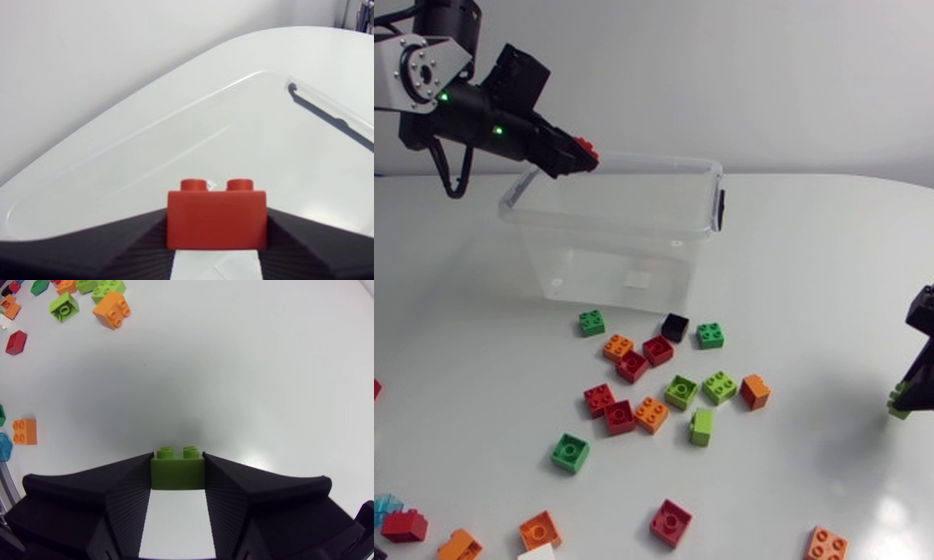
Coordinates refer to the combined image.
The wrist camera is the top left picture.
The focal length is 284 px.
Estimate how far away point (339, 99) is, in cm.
53.6
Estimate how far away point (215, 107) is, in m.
0.517
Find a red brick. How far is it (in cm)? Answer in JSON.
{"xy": [216, 211], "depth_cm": 8.9}
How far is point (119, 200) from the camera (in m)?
0.372
